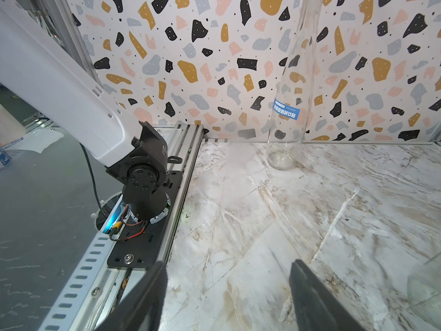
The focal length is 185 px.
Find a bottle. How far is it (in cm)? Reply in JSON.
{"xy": [284, 143], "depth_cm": 38.7}
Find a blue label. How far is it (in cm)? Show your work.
Position in the image: (285, 109)
Opposite edges: (273, 104), (298, 115)
Size in the image = √((298 - 273)² + (115 - 104)²) = 27 px
Real size ≈ 5.2 cm
Depth = focal length · real size / size in the image = 185 · 5.2 / 27 = 35.6 cm
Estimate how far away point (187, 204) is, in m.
0.368
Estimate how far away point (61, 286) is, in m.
0.263
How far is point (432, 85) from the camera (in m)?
0.485
